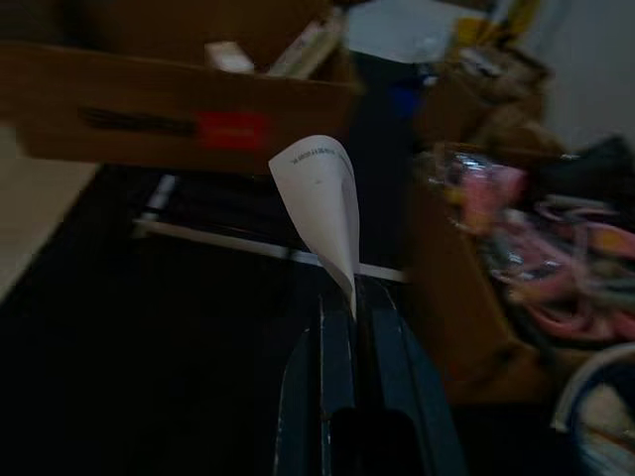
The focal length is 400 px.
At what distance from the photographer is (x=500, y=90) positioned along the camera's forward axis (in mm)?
1182

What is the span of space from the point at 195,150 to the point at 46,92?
0.620 feet

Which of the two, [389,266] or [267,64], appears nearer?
[267,64]

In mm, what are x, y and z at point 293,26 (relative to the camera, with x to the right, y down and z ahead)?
(-47, -397, 751)

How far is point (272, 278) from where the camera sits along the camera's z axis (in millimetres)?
973

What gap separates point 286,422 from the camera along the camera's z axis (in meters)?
0.065

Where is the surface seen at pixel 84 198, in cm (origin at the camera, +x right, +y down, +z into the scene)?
(-60.0, -10.3, 103.4)

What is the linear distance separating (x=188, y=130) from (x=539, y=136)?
93.8 cm

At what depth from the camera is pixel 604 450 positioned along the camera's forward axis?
0.619 m

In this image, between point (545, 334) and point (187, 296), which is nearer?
point (545, 334)

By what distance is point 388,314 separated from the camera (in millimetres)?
81

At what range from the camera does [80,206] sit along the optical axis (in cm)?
101.4

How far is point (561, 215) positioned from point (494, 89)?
56.1cm

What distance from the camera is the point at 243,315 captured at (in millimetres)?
891

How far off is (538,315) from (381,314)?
69.5 centimetres

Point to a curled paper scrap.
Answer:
(323,203)

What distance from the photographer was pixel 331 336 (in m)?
0.076

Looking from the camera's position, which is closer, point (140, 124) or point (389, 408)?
point (389, 408)
